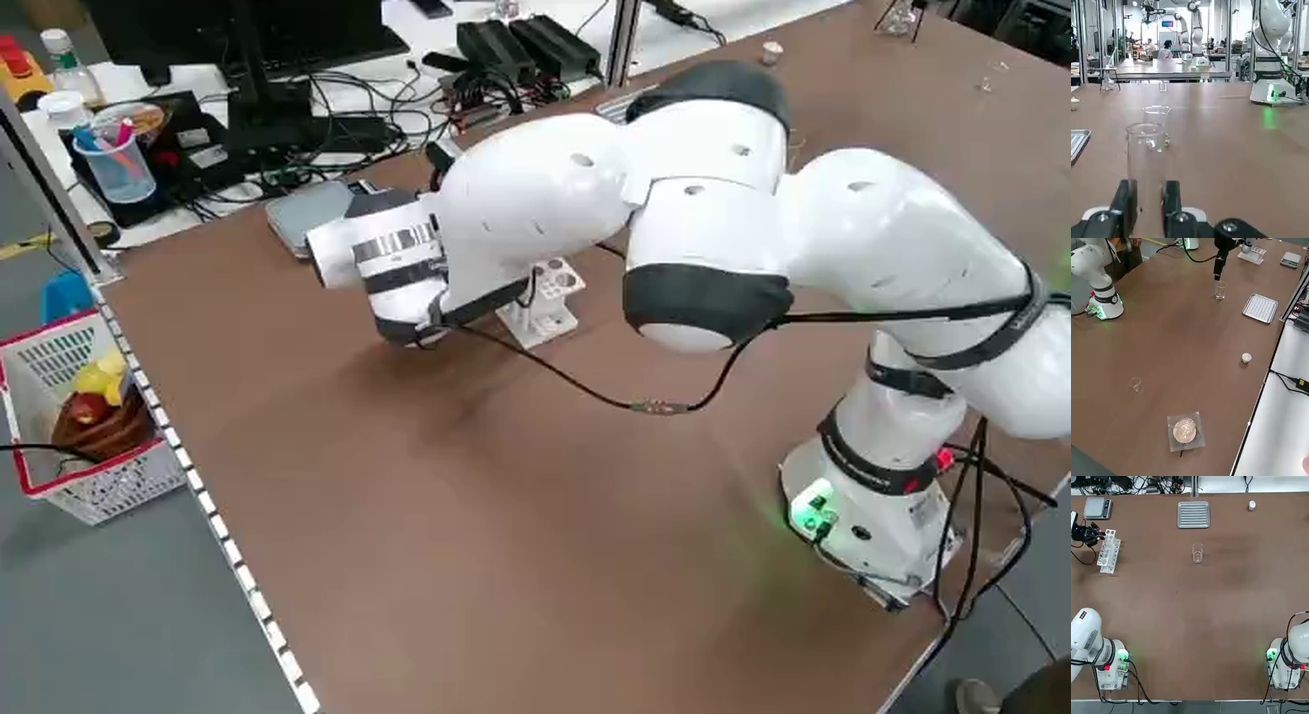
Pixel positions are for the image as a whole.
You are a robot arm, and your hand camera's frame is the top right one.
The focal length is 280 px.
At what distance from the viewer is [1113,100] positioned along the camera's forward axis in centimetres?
134.0

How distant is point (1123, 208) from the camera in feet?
0.397

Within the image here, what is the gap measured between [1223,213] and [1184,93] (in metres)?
1.094

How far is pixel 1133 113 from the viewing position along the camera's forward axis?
1.082 metres

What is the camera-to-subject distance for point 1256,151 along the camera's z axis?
29.01 inches

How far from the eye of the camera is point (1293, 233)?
17.03 inches

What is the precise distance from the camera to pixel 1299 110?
118.4cm

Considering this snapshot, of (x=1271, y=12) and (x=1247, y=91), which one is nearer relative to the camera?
(x=1271, y=12)

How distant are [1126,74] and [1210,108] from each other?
4.937 feet

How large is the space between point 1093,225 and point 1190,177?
49.5 centimetres

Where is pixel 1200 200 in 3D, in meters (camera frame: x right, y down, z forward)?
(0.017, 0.143, 0.510)

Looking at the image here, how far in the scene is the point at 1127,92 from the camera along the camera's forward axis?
1.540 meters

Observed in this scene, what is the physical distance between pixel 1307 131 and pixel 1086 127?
2.324 feet

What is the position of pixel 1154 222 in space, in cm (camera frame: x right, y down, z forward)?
(-1.7, 4.9, 13.5)

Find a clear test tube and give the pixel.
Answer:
[1148, 146]

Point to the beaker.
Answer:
(1156, 115)

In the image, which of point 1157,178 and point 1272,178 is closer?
point 1157,178

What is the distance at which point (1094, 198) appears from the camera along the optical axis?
1.647 feet

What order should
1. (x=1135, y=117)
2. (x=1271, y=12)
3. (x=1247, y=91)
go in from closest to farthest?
(x=1135, y=117)
(x=1271, y=12)
(x=1247, y=91)
